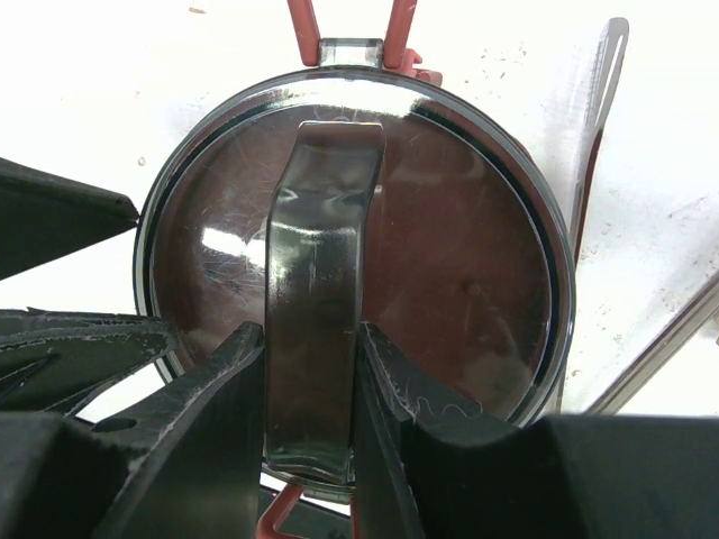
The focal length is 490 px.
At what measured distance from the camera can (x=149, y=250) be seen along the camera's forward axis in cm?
15.5

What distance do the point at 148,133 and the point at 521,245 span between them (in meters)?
0.29

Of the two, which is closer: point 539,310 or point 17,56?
point 539,310

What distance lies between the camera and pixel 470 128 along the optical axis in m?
0.13

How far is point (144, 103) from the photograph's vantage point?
332 mm

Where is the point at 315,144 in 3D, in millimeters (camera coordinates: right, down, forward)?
(-12, -33, 128)

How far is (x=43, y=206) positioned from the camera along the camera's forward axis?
16.6cm

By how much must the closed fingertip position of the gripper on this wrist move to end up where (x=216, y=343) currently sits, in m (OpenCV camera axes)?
(-0.034, 0.008, 0.018)

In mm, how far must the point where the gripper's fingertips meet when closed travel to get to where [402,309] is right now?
30

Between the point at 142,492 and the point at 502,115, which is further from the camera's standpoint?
the point at 502,115

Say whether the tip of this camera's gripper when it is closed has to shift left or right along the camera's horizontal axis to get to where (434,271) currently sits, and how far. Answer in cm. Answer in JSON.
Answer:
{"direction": "right", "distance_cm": 3.8}

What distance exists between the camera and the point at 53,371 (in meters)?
0.13

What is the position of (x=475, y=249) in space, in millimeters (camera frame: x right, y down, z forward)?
(34, -6, 147)

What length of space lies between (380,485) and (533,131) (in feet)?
0.91

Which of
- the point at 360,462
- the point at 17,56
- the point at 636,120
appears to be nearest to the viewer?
the point at 360,462

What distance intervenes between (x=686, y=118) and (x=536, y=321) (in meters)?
0.22

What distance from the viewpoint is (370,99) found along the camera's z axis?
13.3 cm

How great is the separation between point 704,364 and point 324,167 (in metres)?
0.32

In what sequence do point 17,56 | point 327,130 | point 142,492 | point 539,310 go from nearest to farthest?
point 142,492 → point 327,130 → point 539,310 → point 17,56

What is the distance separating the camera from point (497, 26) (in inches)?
11.43

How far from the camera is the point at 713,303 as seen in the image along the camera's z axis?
0.30 metres

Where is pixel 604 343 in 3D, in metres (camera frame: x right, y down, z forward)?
(0.160, 0.048, 0.332)

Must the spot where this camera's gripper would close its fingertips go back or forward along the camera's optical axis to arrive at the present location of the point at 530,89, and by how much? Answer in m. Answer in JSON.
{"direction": "forward", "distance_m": 0.149}

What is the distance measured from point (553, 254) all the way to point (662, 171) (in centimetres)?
20.7

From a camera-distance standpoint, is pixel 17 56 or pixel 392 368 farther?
pixel 17 56

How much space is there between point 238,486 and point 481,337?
98 mm

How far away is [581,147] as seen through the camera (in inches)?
11.90
